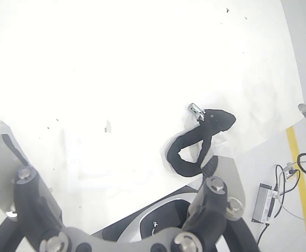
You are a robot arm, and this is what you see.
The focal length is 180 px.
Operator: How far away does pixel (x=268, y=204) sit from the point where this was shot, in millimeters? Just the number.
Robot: 1385
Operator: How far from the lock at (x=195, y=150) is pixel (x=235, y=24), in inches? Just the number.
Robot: 14.7
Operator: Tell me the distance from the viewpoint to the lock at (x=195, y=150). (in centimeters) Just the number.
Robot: 47.5
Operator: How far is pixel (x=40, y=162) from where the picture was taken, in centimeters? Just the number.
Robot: 31.8
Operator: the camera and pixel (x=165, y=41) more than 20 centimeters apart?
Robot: yep
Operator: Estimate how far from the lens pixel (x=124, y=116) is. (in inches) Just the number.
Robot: 15.4
